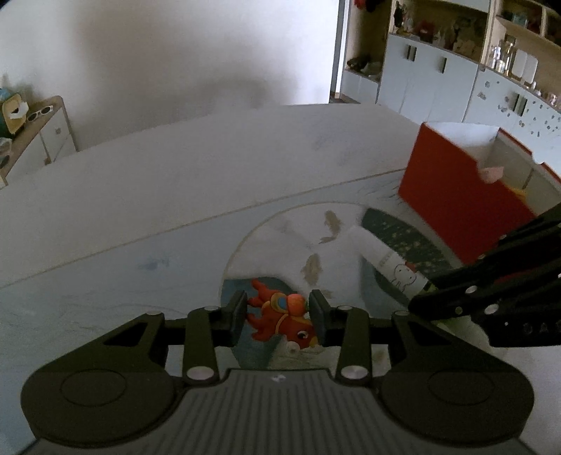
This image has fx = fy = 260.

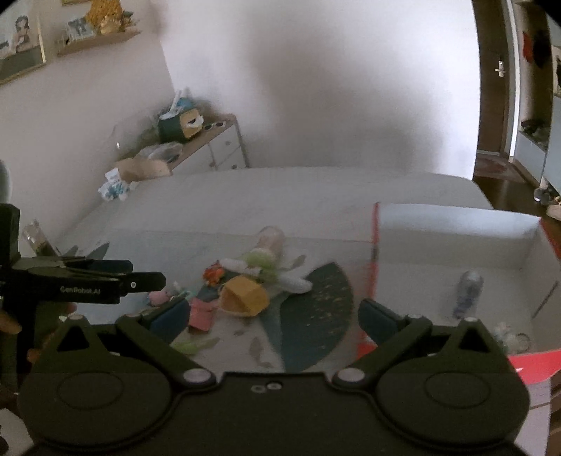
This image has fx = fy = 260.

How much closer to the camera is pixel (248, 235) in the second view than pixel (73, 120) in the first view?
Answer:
24.8 cm
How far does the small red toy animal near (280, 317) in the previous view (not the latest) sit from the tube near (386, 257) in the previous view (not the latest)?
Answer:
7.7 cm
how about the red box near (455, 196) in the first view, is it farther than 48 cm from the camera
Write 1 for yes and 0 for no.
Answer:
0
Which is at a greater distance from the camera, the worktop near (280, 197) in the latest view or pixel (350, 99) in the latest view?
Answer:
pixel (350, 99) in the latest view
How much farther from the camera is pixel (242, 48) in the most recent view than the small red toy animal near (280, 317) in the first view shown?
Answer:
84.0 cm
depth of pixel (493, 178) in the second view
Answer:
172.6 cm
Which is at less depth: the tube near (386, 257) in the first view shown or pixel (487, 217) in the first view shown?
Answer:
the tube near (386, 257) in the first view shown
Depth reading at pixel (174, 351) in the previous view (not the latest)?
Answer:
18.0 cm
